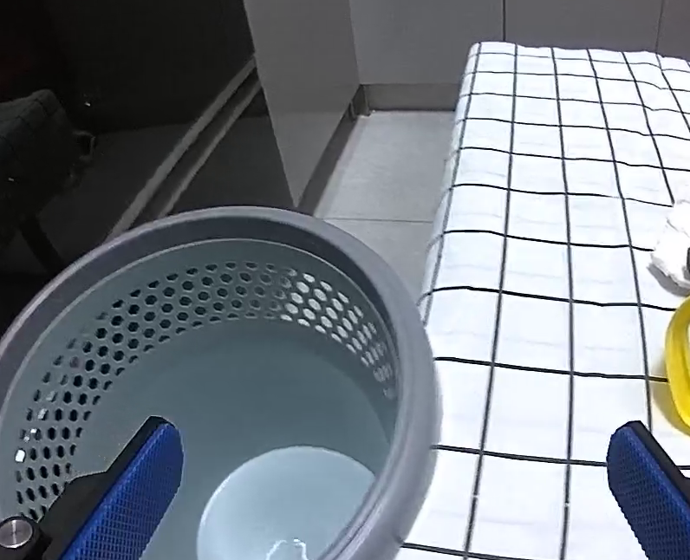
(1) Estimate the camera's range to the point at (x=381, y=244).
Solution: The camera is 97.5 cm from the point at (x=381, y=244).
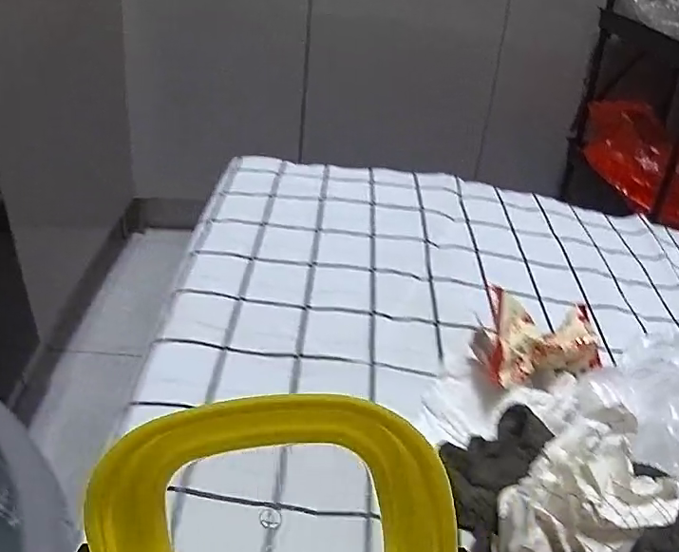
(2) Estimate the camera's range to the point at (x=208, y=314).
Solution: The camera is 32.7 cm from the point at (x=208, y=314).
